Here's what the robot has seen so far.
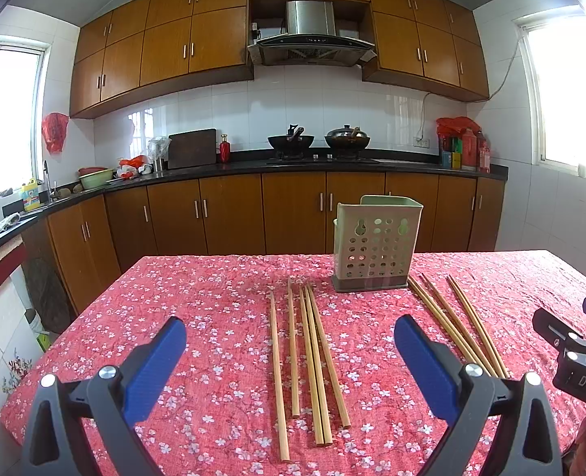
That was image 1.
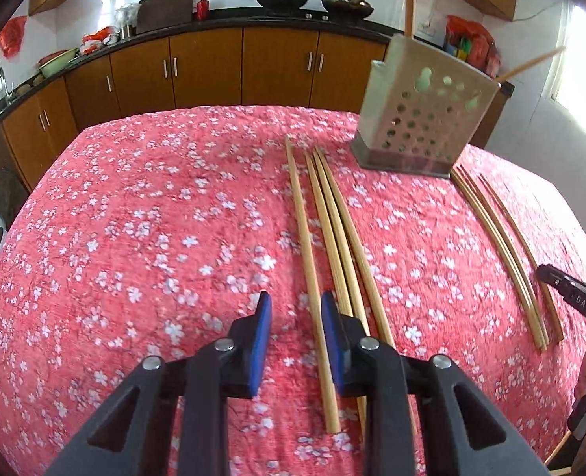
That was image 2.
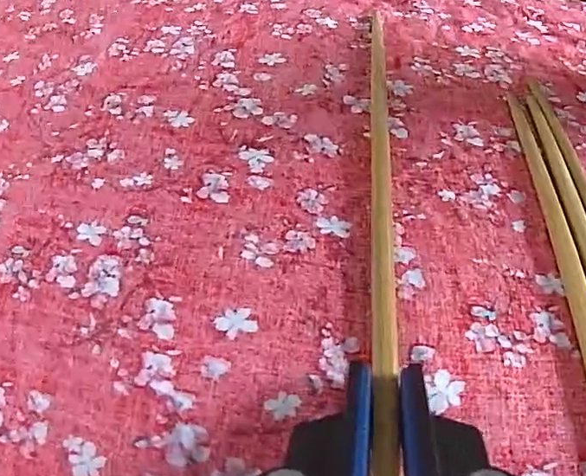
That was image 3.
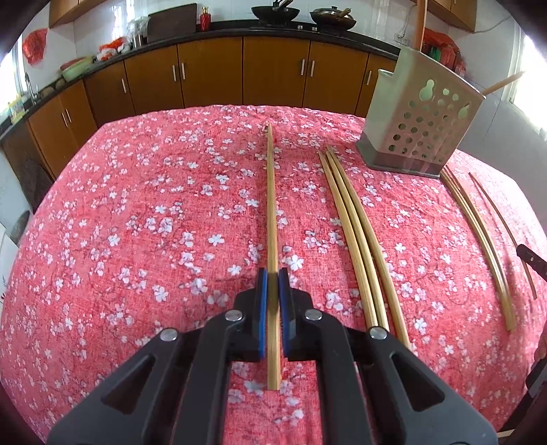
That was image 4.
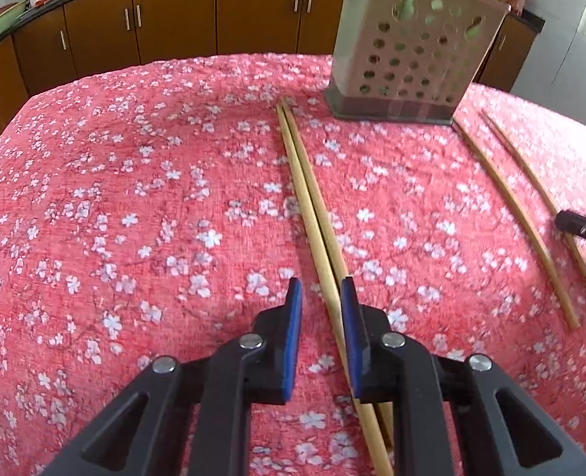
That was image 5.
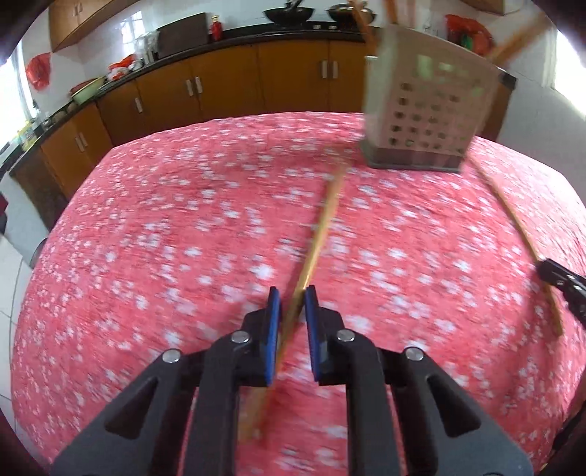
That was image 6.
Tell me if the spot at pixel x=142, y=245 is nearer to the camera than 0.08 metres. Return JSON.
{"value": false}
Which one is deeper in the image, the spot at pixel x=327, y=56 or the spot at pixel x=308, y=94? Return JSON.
{"value": "spot at pixel x=308, y=94"}
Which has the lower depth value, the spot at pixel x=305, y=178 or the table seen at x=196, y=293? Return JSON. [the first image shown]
{"value": "table seen at x=196, y=293"}
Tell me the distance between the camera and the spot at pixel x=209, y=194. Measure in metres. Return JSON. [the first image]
{"value_m": 1.4}
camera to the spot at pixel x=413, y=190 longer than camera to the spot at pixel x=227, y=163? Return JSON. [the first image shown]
{"value": false}
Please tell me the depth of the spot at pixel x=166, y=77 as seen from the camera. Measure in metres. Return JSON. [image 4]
{"value_m": 0.9}
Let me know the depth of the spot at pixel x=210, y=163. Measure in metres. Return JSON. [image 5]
{"value_m": 0.2}
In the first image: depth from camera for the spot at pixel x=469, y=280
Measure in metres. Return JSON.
{"value_m": 0.4}
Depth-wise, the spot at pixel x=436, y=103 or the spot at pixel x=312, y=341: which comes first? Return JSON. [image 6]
{"value": "spot at pixel x=312, y=341"}
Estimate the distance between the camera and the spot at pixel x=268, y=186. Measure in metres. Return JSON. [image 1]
{"value_m": 1.4}
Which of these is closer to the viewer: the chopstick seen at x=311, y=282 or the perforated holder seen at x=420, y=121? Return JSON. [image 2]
{"value": "chopstick"}
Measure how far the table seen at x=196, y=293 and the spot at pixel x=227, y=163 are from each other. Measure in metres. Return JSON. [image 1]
{"value_m": 1.5}
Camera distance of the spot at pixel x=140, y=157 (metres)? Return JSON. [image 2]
{"value_m": 0.2}
